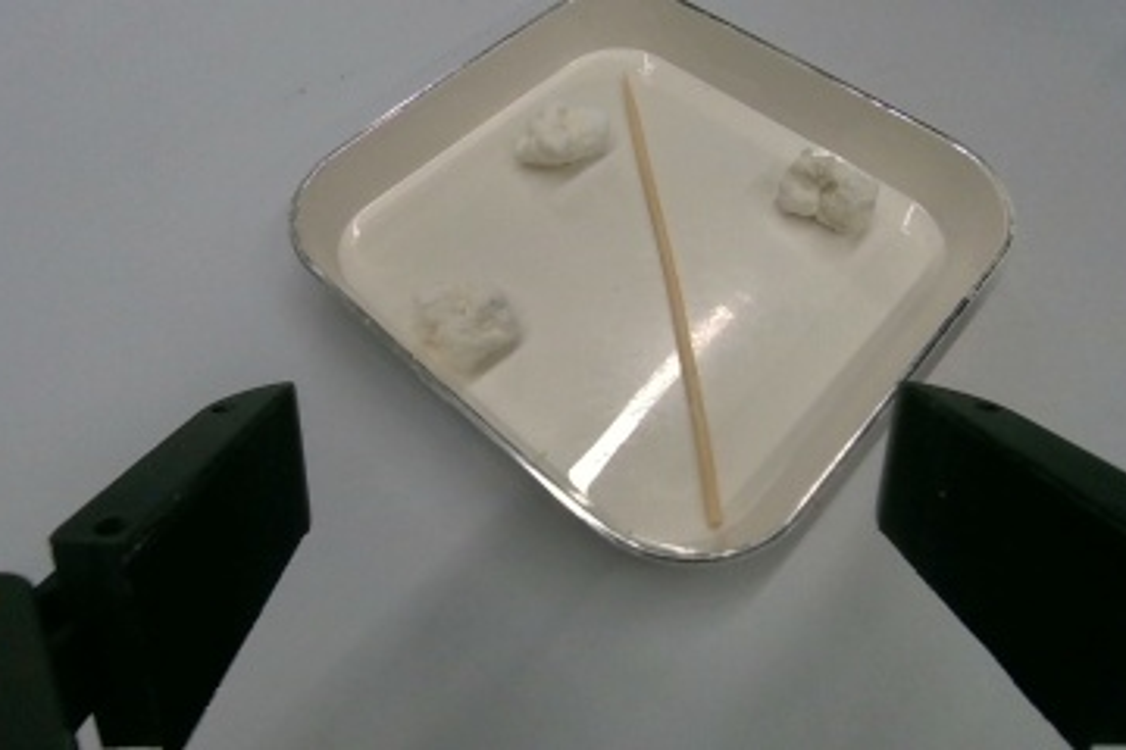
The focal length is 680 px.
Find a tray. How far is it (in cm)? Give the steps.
Pixel: (824, 307)
Edges: (452, 76), (873, 415)
Size in the image = sqrt((873 - 452)**2 + (415 - 76)**2) = 541 px
Actual size ~ 15.1 cm
Distance = focal length * actual size / size in the image = 680 * 15.1 / 541 = 19.0 cm
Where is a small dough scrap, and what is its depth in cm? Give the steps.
Pixel: (564, 135)
Edges: (526, 131), (607, 140)
Size in the image = sqrt((607 - 526)**2 + (140 - 131)**2) = 81 px
Actual size ~ 2.4 cm
Distance = focal length * actual size / size in the image = 680 * 2.4 / 81 = 20.1 cm
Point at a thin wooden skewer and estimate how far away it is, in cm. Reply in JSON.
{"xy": [689, 373], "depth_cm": 17.0}
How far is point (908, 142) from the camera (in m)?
0.192
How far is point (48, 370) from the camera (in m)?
0.177
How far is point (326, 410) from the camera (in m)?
0.170
